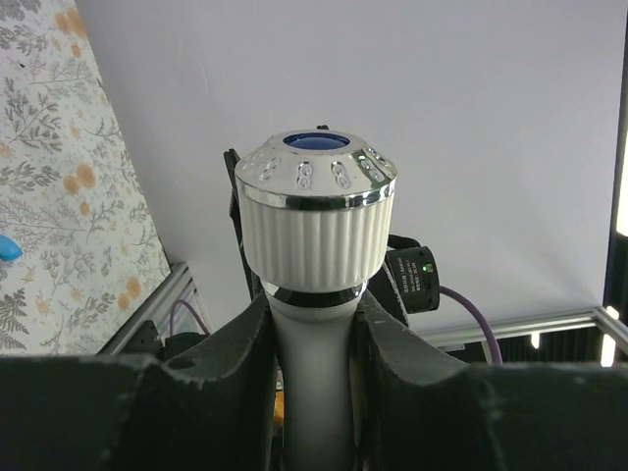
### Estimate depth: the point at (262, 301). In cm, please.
12.1 centimetres

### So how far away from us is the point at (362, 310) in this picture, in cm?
11.5 centimetres

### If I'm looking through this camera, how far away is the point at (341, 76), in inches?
28.2 inches

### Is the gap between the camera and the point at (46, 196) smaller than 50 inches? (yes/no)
Yes

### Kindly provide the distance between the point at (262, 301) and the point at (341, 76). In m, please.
0.679 metres

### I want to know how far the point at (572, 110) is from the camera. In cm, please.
72.4 centimetres

